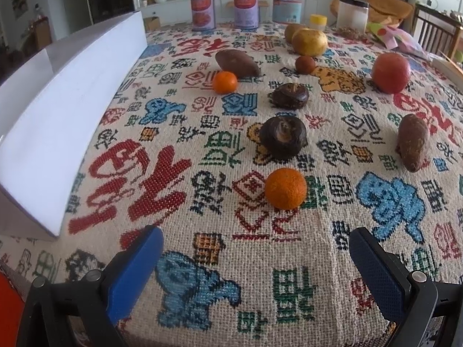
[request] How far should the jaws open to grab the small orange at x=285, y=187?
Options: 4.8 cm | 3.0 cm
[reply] 3.0 cm
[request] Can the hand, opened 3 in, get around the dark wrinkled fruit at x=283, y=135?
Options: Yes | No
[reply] Yes
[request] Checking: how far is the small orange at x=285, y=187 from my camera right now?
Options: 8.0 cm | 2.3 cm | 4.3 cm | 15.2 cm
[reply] 15.2 cm
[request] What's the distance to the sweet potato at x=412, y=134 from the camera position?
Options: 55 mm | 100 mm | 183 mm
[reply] 183 mm
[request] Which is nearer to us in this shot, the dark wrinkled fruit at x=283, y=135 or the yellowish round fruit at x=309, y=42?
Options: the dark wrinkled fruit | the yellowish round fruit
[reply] the dark wrinkled fruit
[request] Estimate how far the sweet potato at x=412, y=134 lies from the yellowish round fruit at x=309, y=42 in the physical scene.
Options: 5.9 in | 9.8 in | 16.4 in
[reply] 9.8 in
